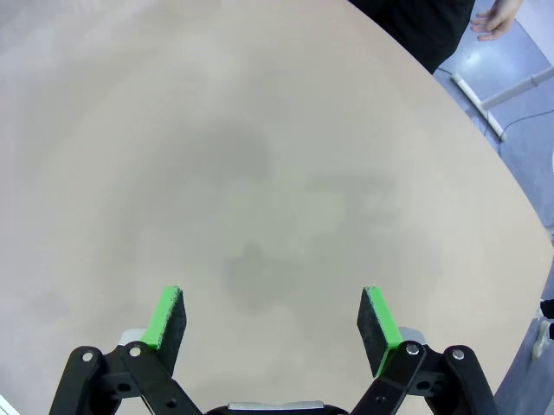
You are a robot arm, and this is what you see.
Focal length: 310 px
Input: Tell me which of the point at (341,57) and the point at (82,204) is more distant from the lens.
Output: the point at (341,57)
Input: I want to know how far the point at (337,105) is from the camera. Answer in centimeters.
Output: 29.3 centimetres
Input: How far is the point at (82,204) located from the point at (283,265)? Answer in centimeters.
Output: 18.1 centimetres
Input: distance the point at (337,105) and the point at (59,362)
Answer in centimeters.
Output: 35.9 centimetres
Input: What's the distance to the point at (283,265) from the camera position? Answer in centimeters.
Output: 26.4 centimetres
Input: Estimate the distance between the camera and the point at (59,362). Answer in centimeters.
Output: 20.7 centimetres
Input: Depth of the point at (275,73) from the viewer? Answer in centimeters.
Output: 28.2 centimetres
